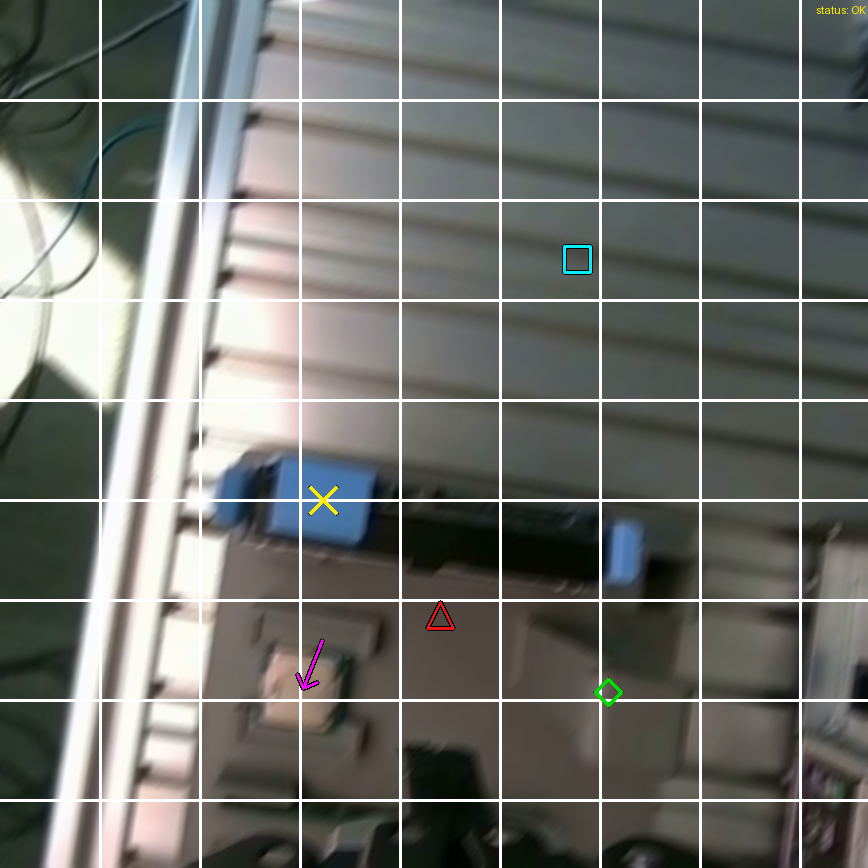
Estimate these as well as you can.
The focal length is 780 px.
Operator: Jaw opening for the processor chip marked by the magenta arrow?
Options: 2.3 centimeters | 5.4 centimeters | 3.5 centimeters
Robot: 3.5 centimeters
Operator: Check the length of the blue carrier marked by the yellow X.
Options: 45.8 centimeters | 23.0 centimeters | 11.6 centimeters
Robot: 11.6 centimeters
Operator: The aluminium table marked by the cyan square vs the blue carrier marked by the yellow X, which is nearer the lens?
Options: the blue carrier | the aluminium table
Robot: the blue carrier
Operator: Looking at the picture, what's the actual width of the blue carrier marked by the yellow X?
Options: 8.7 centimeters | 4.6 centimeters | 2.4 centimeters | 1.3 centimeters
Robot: 2.4 centimeters
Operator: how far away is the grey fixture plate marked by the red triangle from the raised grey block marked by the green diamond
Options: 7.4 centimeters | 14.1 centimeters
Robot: 14.1 centimeters
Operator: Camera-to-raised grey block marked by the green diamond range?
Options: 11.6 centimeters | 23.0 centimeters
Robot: 23.0 centimeters
